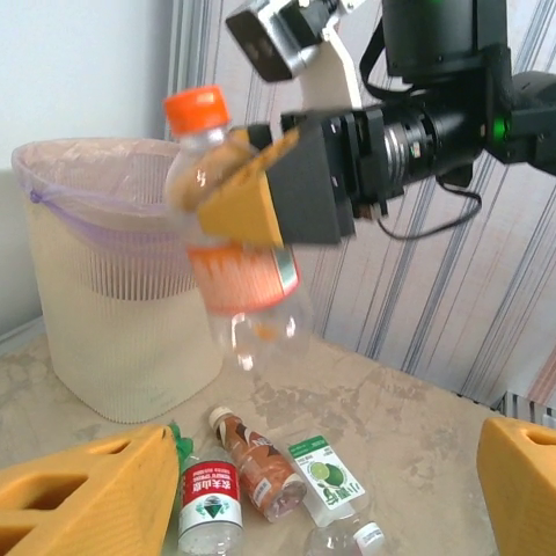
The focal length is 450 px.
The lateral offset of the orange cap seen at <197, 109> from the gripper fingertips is 64 mm to the left.
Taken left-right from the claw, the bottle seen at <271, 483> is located 54 mm to the left.
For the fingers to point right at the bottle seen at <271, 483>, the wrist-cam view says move down.
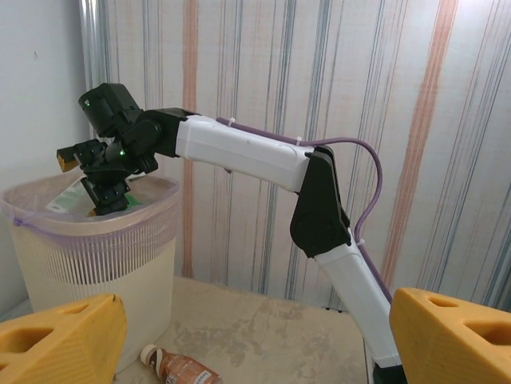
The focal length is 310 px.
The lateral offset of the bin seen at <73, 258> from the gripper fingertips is 251 mm to the left.
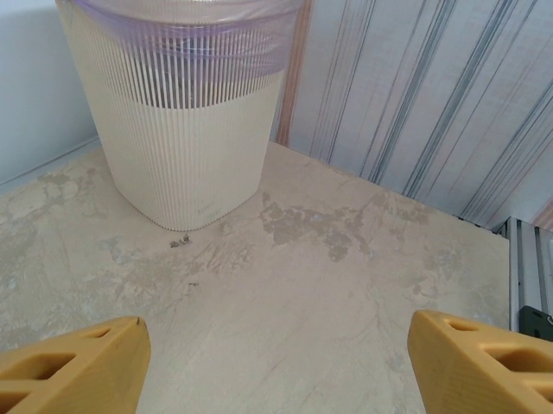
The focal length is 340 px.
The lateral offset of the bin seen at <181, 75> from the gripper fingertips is 88 mm to the left.
